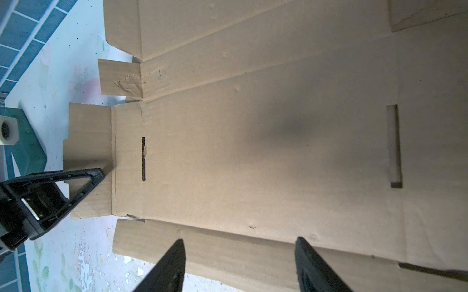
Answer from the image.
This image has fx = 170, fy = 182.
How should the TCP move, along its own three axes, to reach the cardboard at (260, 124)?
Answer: 2.6 cm to the right, 3.6 cm up, 10.0 cm forward
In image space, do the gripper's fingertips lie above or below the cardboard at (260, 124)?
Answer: below
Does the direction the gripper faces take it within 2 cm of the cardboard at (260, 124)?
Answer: no
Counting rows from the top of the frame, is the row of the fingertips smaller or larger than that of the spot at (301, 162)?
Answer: larger
